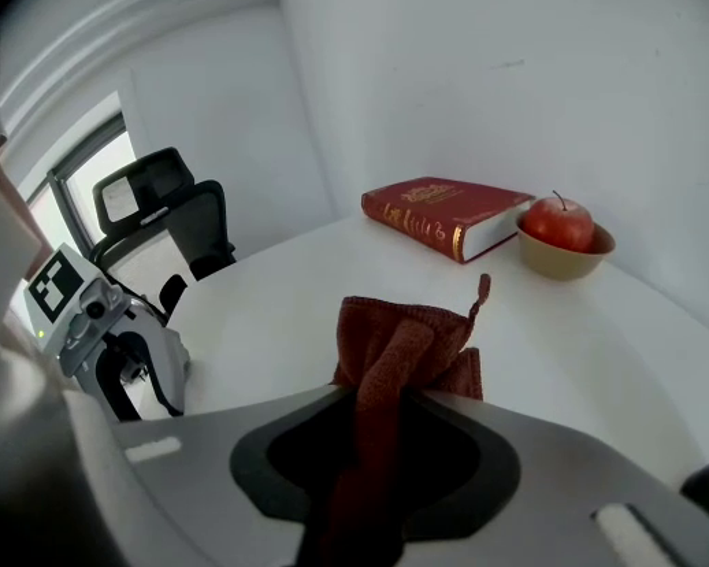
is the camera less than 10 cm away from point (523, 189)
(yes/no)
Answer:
No.
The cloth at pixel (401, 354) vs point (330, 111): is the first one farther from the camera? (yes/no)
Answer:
No.
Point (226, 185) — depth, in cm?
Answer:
112.7 cm.
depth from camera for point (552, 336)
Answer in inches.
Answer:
4.9 in.
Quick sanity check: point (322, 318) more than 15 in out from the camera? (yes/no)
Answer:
No.
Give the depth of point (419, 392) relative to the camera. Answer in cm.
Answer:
8.5 cm.
